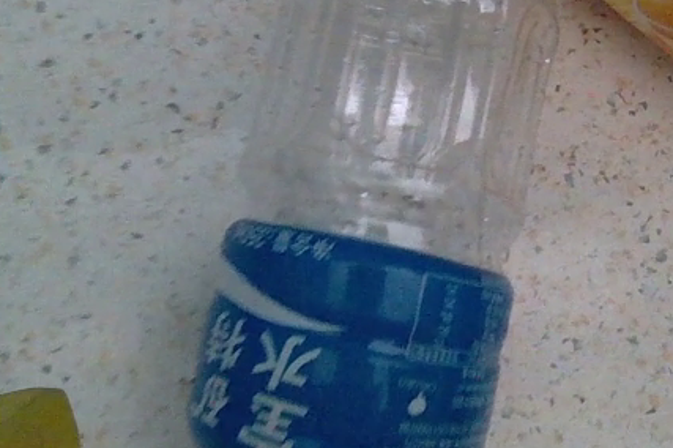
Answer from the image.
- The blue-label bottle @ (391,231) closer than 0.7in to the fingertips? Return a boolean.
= false
